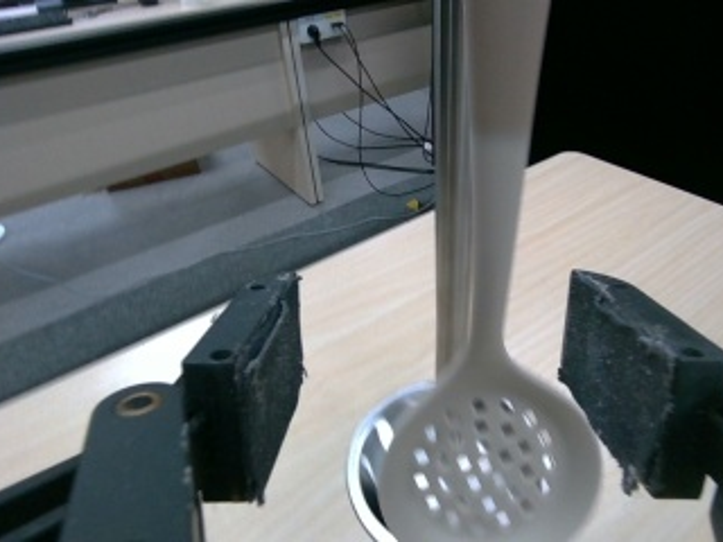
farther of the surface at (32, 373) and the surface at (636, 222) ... The surface at (32, 373)
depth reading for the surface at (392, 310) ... 0.49 metres
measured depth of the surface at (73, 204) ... 1.98 metres
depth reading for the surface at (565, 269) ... 0.51 metres
